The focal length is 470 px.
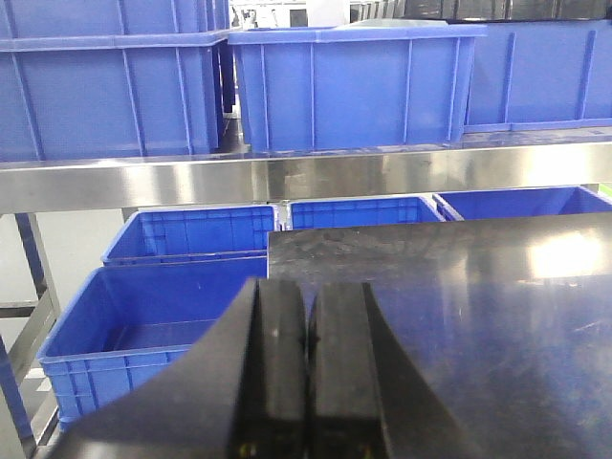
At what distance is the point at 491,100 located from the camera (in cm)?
77.7

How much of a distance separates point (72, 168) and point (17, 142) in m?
0.098

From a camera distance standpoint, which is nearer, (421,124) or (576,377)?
(576,377)

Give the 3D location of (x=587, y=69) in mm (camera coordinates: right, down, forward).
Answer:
(473, -225, 767)

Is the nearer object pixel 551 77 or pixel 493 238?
pixel 493 238

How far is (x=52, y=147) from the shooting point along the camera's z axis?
64.3cm

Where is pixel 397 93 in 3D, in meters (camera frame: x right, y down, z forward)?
(0.144, -0.162, 0.662)

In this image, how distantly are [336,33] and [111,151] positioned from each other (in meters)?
0.341

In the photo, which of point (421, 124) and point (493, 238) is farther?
point (421, 124)

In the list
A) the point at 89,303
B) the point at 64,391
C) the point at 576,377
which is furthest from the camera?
the point at 89,303

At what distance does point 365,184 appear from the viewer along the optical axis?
0.634 meters

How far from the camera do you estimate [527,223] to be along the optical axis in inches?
25.26

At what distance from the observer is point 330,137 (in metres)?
0.678

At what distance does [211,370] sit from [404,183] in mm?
584

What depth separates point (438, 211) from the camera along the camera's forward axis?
4.237ft

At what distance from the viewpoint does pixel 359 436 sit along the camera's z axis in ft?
0.235

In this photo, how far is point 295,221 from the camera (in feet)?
4.575

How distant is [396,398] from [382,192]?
57.4cm

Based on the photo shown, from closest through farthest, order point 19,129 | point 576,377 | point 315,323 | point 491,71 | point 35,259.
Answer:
point 315,323 < point 576,377 < point 19,129 < point 491,71 < point 35,259

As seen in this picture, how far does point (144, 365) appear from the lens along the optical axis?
0.834 meters

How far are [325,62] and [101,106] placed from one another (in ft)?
0.995

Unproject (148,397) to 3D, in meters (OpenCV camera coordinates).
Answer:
(-0.021, 0.027, 0.068)

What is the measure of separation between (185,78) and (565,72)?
0.602 metres
